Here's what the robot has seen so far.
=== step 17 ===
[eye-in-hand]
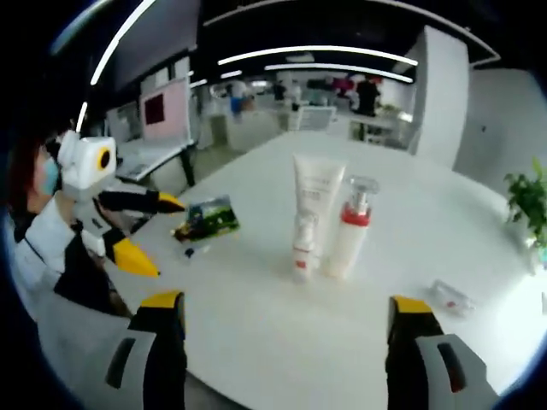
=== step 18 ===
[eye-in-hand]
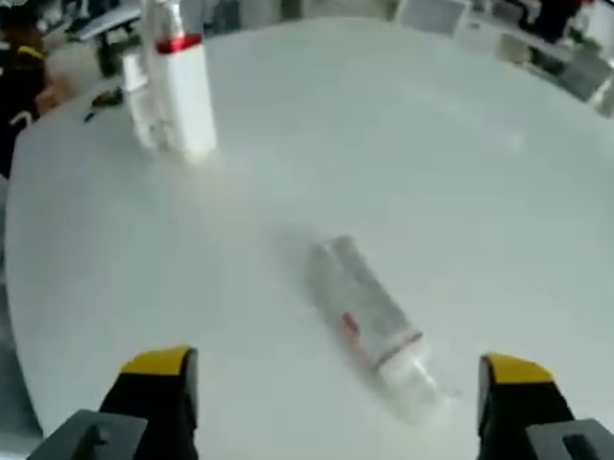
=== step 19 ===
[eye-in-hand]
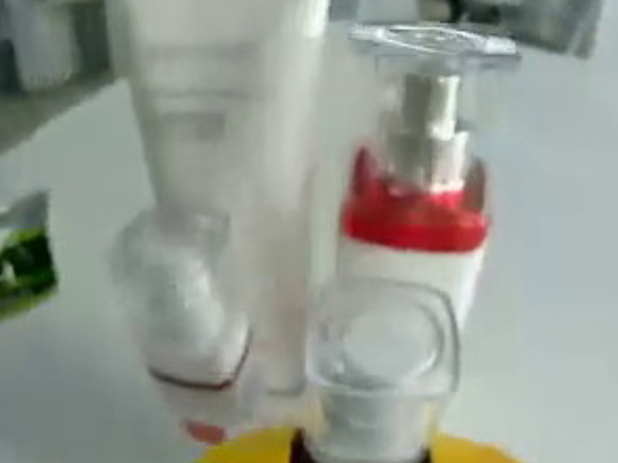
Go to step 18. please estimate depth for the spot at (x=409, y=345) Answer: I'd estimate 6 inches.
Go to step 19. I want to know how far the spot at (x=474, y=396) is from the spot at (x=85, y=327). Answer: I get 9 inches.
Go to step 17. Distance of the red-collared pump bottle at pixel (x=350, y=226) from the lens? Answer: Estimated at 8 inches.
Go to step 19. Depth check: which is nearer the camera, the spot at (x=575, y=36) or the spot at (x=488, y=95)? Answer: The nearer one is the spot at (x=488, y=95).
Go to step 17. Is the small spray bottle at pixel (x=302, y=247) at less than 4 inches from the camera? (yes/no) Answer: No.
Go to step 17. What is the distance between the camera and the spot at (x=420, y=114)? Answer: Maybe 70 inches.
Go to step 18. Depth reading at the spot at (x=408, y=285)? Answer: 8 inches from the camera.
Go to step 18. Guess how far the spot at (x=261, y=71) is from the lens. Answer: 18 inches or so.
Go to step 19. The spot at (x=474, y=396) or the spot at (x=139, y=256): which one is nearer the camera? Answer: The spot at (x=139, y=256), I think.
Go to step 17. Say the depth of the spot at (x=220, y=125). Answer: That's 112 inches.
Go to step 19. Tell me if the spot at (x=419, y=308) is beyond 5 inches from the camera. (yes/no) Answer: No.
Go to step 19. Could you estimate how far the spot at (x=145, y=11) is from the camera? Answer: Somewhere near 4 inches.
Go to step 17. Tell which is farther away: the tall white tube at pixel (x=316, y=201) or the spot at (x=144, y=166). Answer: The spot at (x=144, y=166), I'd say.
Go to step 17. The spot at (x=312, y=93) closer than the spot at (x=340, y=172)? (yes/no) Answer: No.
